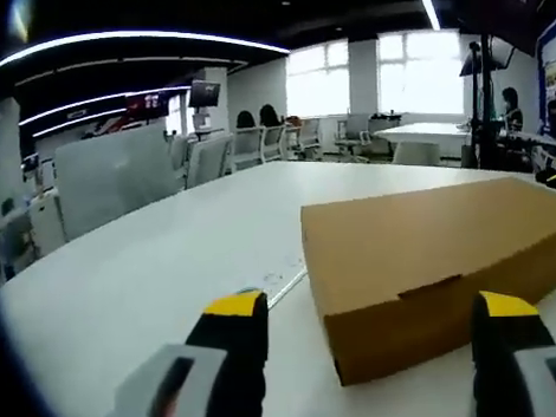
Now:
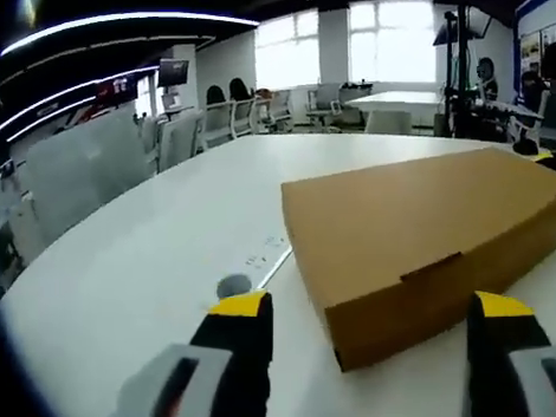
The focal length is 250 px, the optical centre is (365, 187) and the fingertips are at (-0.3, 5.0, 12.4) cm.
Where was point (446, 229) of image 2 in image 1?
[457, 252]
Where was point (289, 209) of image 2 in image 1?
[306, 230]
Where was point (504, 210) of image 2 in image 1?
[515, 236]
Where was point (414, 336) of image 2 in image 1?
[417, 355]
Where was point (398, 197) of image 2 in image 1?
[412, 222]
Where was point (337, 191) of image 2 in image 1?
[354, 215]
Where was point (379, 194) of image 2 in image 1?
[394, 219]
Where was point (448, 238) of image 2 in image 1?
[456, 260]
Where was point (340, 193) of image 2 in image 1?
[356, 216]
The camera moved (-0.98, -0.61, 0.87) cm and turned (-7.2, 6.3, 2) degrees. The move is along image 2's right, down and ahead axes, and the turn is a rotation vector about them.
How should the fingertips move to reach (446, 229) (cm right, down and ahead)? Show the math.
In image 1: (457, 252)
Lens distortion: too large to triangulate
Estimated depth ≈ 15.2 cm
Right of the camera ≈ 5.2 cm
Down from the camera ≈ 2.7 cm
Offset = (right, down, depth) − fingertips = (5.2, 2.7, 15.2) − (-0.3, 5.0, 12.4) = (5.5, -2.3, 2.8) cm
Between the fingers? no
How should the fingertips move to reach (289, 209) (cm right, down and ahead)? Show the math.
In image 1: (306, 230)
Lens distortion: too large to triangulate
Estimated depth ≈ 18.3 cm
Right of the camera ≈ -5.8 cm
Down from the camera ≈ 1.7 cm
Offset = (right, down, depth) − fingertips = (-5.8, 1.7, 18.3) − (-0.3, 5.0, 12.4) = (-5.5, -3.3, 5.9) cm
Between the fingers? no
